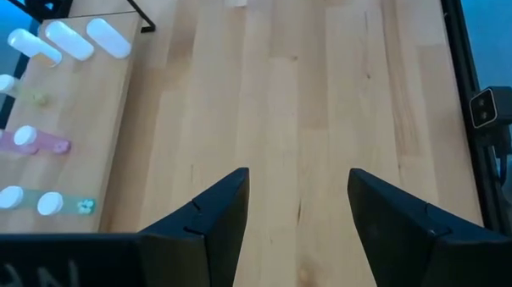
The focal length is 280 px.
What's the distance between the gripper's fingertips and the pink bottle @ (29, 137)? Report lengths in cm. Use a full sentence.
The Euclidean distance from the gripper fingertips to the pink bottle @ (29, 137) is 41 centimeters.
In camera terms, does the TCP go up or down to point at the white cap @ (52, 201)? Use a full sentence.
For the fingers to point right at the white cap @ (52, 201), the wrist-cam view says move down.
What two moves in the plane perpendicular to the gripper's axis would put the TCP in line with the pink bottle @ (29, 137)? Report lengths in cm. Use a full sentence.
In the gripper frame, pointing the fingers straight at the pink bottle @ (29, 137) calls for a shift of 33 centimeters to the left and 7 centimeters down.
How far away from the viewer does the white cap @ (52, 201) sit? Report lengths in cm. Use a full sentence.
The depth at the white cap @ (52, 201) is 32 centimeters.
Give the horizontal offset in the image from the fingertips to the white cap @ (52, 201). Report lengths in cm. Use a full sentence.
For the fingers to line up with the white cap @ (52, 201), the hand should shift 27 centimeters to the left.
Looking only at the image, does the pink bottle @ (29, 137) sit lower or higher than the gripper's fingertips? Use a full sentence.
In the image, the pink bottle @ (29, 137) appears higher than the gripper's fingertips.
